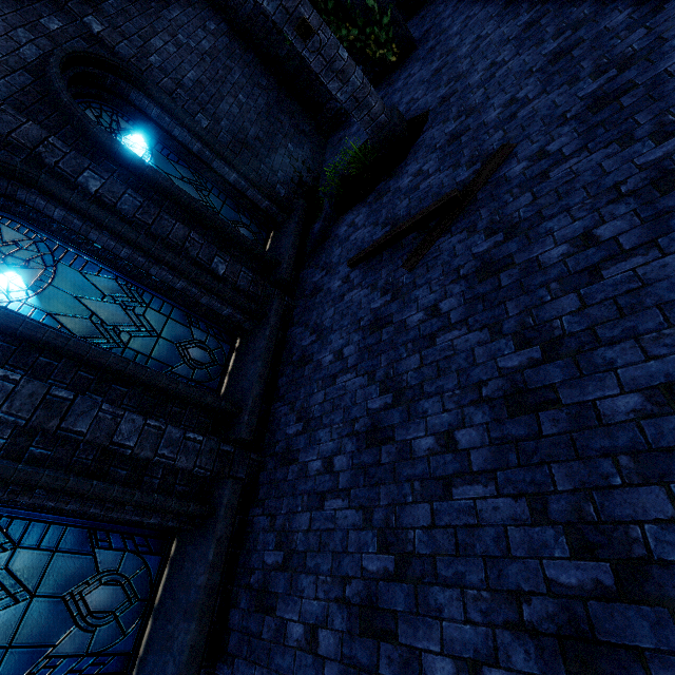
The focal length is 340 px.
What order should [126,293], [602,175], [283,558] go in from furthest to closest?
[126,293] → [283,558] → [602,175]

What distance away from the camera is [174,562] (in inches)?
154

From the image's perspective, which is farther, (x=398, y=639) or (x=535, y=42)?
(x=535, y=42)

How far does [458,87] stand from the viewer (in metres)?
6.05

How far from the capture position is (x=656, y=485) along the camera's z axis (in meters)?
1.93

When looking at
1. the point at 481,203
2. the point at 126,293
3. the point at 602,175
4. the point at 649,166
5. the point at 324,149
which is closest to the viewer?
the point at 649,166

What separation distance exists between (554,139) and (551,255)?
166 centimetres

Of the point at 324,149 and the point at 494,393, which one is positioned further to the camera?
the point at 324,149

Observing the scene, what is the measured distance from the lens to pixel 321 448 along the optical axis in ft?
13.4

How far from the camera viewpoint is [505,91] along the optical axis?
16.1 ft

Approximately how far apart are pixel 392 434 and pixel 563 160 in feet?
11.0

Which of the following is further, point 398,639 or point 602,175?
point 602,175

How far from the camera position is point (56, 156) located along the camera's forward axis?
170 inches

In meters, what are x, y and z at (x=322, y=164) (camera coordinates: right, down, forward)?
(-0.44, -5.03, 9.78)

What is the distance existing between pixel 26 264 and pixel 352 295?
4148mm

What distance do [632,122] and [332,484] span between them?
15.1ft

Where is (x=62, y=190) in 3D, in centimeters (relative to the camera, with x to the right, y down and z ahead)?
(-328, -176, 403)

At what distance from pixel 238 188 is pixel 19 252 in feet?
13.0

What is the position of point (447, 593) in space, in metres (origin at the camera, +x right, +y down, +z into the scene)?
(0.79, 1.83, 2.41)

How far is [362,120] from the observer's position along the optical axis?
622 cm

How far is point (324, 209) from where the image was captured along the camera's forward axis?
730 centimetres

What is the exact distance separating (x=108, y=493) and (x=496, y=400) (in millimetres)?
3724

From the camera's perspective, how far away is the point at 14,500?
3209mm
